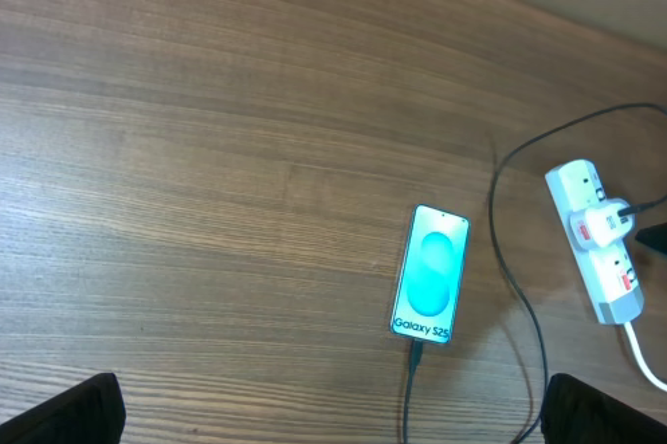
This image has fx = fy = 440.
How far off is the phone near (431,275) from the hand's fingertips? Answer: 401 mm
